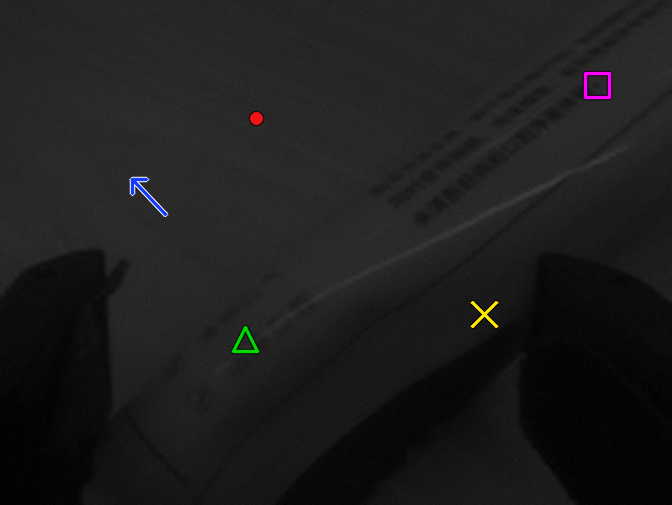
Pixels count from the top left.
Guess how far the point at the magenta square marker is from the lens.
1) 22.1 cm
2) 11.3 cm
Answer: 2) 11.3 cm
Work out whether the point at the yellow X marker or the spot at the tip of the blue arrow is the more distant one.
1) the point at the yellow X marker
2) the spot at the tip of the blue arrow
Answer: 2) the spot at the tip of the blue arrow
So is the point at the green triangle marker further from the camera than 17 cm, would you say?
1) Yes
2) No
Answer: 2) No
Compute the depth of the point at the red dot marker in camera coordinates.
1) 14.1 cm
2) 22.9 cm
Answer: 1) 14.1 cm
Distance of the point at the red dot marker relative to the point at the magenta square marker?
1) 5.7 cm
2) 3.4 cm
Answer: 1) 5.7 cm
